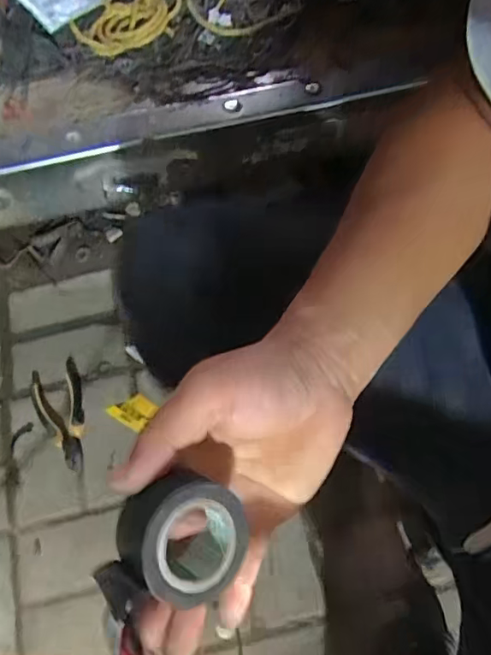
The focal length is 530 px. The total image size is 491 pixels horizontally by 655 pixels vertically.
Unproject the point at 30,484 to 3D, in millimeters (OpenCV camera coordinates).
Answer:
(-305, 223, 738)

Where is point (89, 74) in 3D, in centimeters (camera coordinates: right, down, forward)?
(-19.3, -31.2, 64.9)

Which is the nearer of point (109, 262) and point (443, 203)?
point (443, 203)

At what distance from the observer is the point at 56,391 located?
0.800 m

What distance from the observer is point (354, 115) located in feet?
2.187

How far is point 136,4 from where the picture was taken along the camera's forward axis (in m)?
0.671

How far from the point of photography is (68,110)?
0.622 metres

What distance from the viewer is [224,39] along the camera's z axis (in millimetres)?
658

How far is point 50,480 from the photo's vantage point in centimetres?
74.3

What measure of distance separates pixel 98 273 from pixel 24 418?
0.269m

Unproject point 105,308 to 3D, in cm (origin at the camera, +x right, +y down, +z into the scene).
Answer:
(-22.7, -3.1, 84.9)

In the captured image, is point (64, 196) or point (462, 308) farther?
point (64, 196)

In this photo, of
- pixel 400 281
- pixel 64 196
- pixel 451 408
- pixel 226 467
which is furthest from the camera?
pixel 64 196

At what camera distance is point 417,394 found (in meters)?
0.372

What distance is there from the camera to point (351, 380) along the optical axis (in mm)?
273

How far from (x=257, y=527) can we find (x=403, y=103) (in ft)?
1.948

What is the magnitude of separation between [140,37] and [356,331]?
0.563 meters

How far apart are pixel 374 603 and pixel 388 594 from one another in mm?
22

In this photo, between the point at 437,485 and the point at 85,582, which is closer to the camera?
the point at 437,485

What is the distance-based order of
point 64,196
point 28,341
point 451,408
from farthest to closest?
point 28,341 → point 64,196 → point 451,408

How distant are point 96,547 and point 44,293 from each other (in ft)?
1.371

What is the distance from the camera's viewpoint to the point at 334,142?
2.281 feet

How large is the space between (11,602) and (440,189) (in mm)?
717
